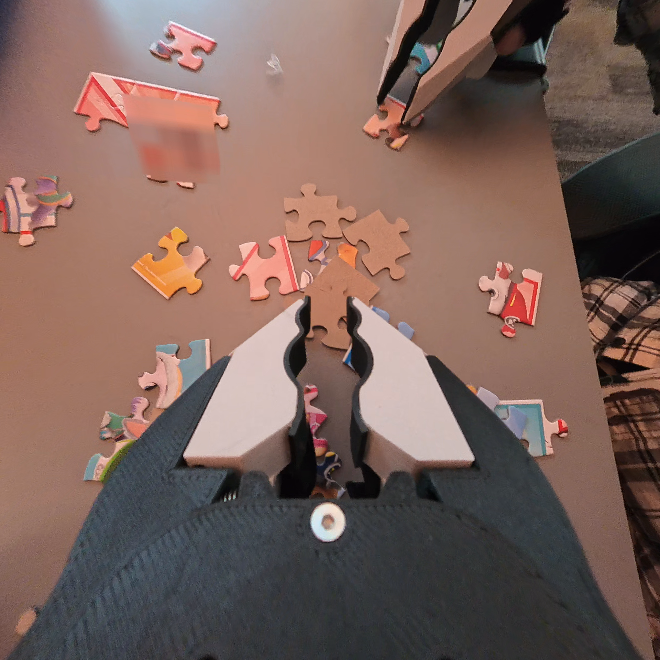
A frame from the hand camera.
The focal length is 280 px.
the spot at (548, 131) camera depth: 0.223 m
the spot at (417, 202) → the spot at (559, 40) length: 1.795 m
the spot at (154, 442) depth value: 0.067 m
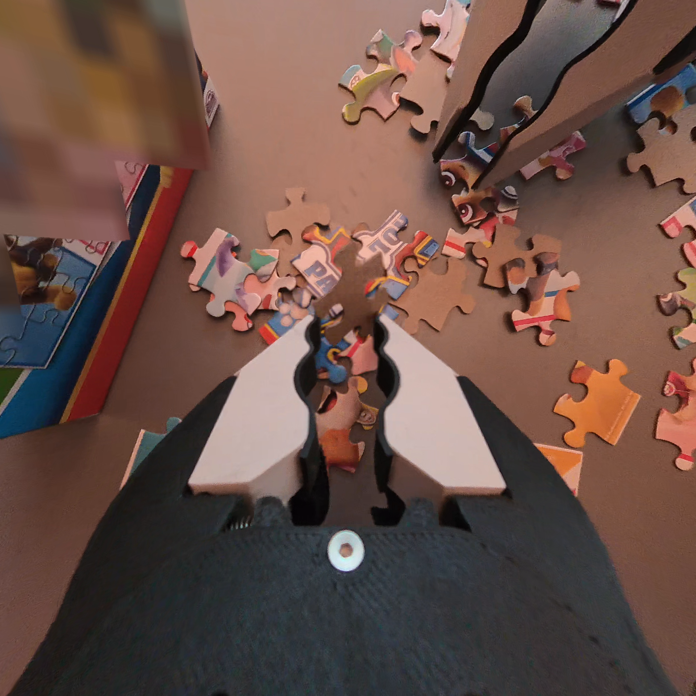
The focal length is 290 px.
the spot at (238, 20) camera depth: 0.160 m
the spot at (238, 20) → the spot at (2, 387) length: 0.211 m
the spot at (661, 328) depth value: 0.164 m
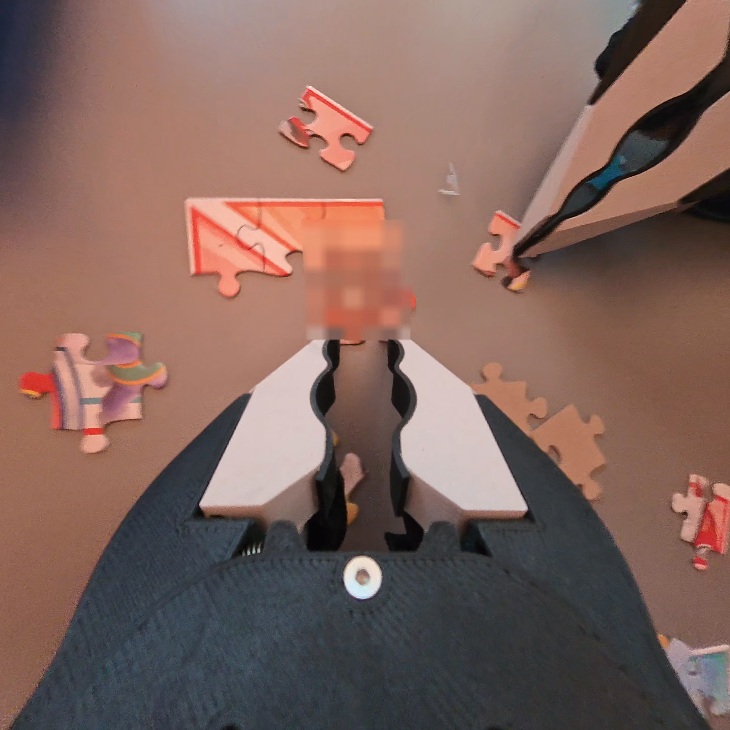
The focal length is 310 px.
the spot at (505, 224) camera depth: 0.181 m
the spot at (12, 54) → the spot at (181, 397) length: 0.175 m
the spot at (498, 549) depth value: 0.056 m
